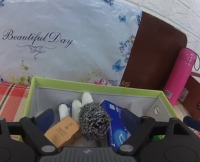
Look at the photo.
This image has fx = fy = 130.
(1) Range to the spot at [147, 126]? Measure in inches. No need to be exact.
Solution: 3 inches
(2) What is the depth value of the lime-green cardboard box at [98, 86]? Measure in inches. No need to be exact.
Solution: 10 inches
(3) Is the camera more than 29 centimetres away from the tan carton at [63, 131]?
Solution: no
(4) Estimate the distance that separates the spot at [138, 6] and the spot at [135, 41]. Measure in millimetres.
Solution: 97 millimetres
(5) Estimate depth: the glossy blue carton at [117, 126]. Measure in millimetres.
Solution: 204 millimetres
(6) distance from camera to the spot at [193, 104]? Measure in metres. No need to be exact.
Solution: 0.38 metres
